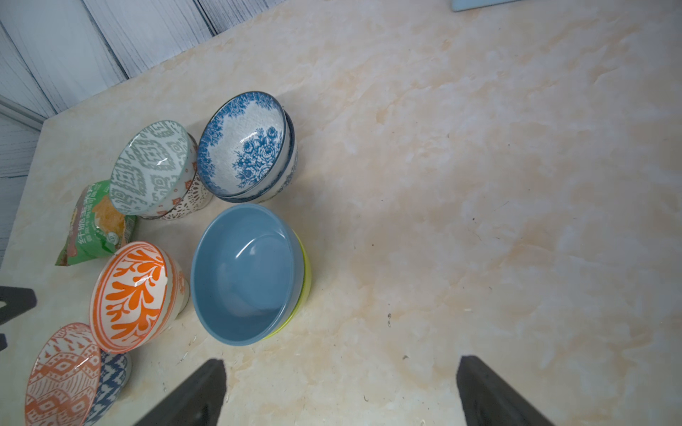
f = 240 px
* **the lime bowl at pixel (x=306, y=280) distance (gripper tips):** 13.4 cm
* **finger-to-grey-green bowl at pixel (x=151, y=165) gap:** 35.4 cm
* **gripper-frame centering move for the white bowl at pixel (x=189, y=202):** left by 18.4 cm and down by 2.4 cm
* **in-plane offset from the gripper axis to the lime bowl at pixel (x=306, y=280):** left by 3.1 cm and down by 6.0 cm
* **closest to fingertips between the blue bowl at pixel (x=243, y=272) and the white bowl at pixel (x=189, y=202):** the blue bowl
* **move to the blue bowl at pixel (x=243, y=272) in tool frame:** left by 10.3 cm, down by 7.3 cm and forward by 14.3 cm
